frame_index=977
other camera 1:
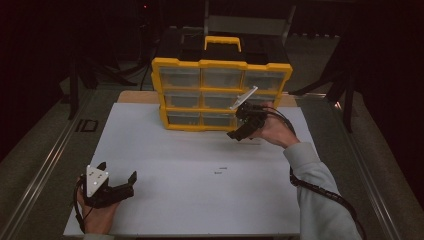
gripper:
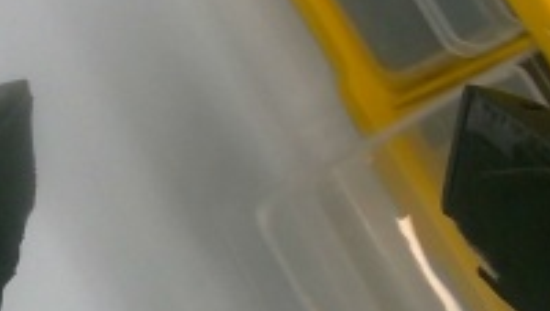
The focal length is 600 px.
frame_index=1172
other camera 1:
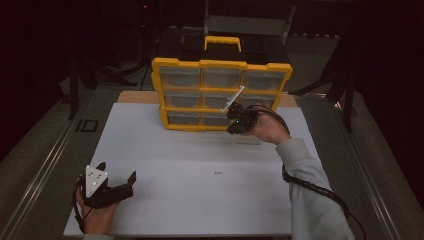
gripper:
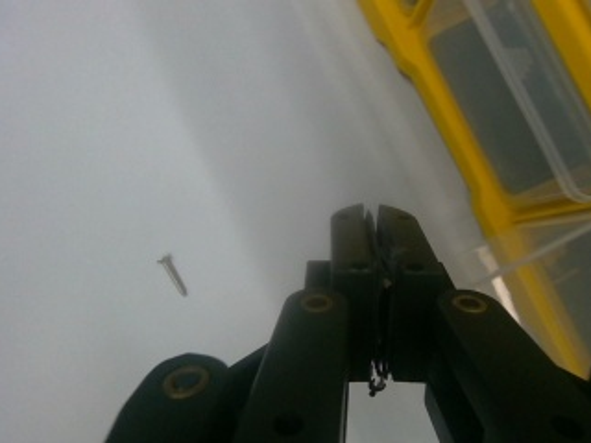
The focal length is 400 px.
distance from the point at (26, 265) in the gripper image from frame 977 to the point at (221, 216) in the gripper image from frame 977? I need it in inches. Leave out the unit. 3.1
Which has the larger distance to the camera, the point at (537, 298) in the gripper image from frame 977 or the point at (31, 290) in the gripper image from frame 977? point at (31, 290) in the gripper image from frame 977
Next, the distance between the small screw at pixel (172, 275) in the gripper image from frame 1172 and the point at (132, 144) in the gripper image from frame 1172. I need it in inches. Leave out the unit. 3.1
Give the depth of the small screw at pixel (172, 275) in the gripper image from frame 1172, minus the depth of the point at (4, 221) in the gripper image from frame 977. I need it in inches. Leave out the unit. 5.8
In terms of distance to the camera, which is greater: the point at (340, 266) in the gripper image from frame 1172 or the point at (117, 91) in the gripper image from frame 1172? point at (117, 91) in the gripper image from frame 1172
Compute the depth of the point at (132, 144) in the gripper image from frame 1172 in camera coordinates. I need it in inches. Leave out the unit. 9.3
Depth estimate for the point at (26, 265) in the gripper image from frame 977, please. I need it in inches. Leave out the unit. 8.7
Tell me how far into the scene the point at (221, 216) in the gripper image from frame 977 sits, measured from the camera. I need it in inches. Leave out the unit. 9.6
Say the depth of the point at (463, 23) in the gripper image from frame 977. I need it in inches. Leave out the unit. 6.5
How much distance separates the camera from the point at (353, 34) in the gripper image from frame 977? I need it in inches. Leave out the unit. 9.4
